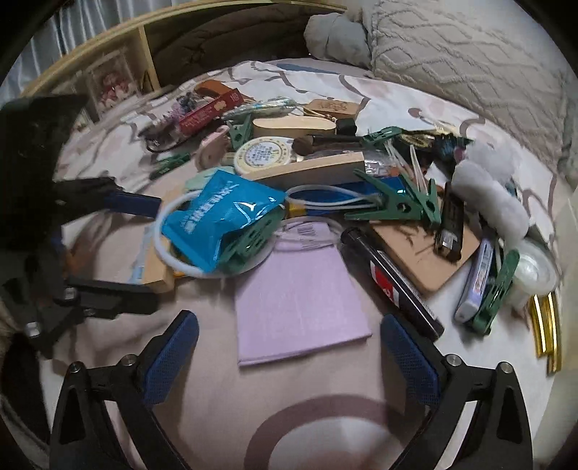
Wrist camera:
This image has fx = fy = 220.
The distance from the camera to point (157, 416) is 7.8cm.
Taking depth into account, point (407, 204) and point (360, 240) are 3.9cm apart.
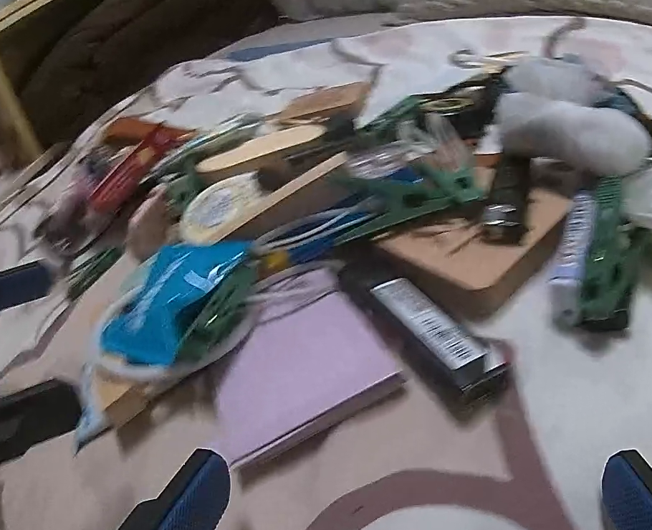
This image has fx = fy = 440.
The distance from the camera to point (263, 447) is 13.4cm.
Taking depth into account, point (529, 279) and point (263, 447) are 11.8cm apart.
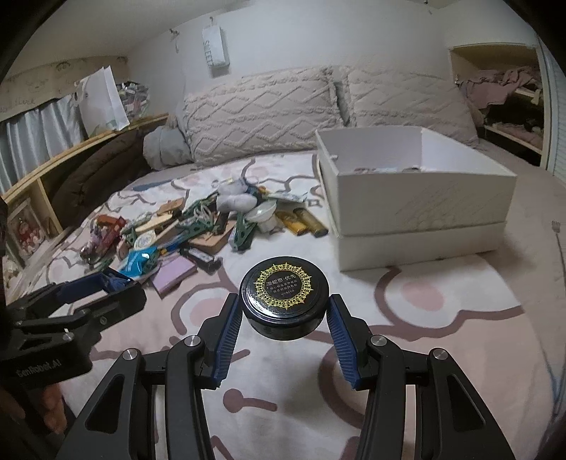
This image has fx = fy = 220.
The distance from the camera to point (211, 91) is 74.3cm.
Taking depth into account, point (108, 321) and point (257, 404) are 12.0cm apart.
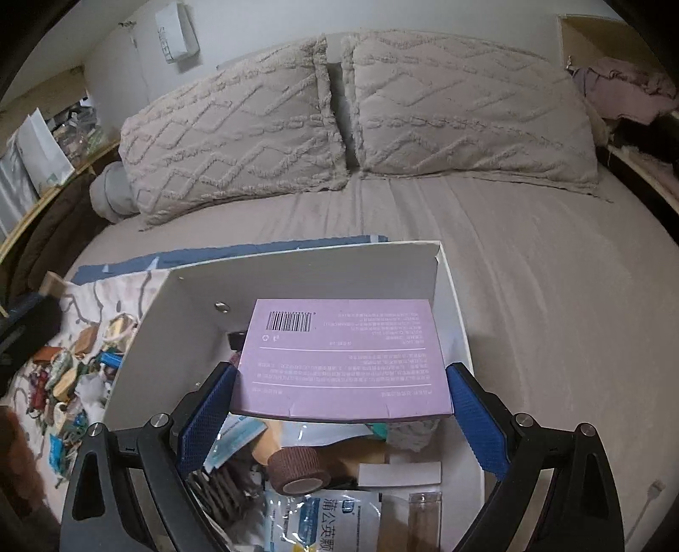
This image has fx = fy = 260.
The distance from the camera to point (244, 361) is 11.0cm.
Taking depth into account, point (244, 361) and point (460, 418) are 9.6cm apart.
